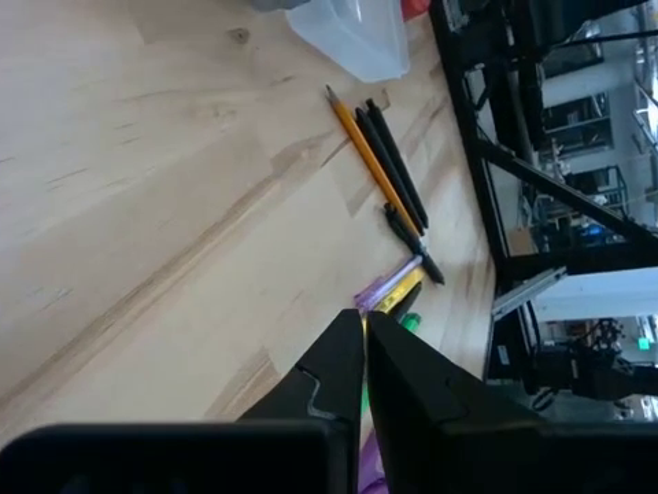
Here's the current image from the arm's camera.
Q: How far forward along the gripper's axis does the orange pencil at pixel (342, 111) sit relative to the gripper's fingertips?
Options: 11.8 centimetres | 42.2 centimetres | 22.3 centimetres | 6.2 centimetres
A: 22.3 centimetres
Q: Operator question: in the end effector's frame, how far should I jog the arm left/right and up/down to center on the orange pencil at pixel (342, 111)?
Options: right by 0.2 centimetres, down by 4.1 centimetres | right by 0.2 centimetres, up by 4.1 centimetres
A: right by 0.2 centimetres, up by 4.1 centimetres
